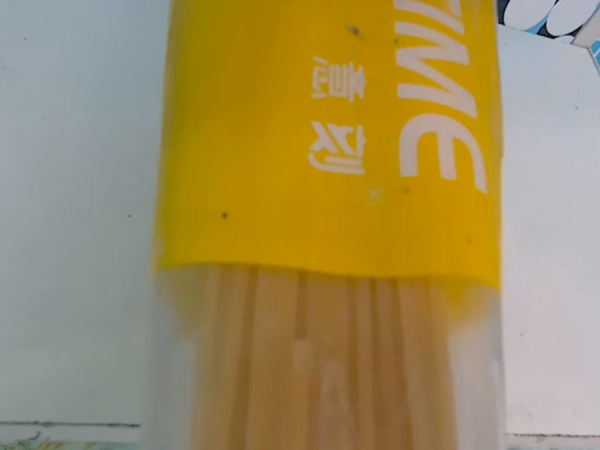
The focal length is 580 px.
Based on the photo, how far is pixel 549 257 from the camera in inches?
8.33

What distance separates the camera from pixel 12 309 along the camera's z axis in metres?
0.143

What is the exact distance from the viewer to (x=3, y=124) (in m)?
0.173

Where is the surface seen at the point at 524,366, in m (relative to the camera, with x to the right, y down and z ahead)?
(0.073, 0.043, 0.181)

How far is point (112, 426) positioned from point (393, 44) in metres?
0.102

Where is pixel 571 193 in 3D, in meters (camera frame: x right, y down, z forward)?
(0.113, -0.012, 0.236)

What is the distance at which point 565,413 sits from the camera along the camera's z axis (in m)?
0.175

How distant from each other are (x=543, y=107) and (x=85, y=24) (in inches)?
7.78

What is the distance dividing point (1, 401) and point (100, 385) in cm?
2.1

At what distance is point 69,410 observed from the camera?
0.442 feet

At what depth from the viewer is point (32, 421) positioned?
13.1cm

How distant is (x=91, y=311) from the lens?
14.9 centimetres

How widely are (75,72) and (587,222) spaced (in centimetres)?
19.8

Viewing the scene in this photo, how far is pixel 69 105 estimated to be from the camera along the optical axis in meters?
0.183

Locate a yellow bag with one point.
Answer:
[327, 127]
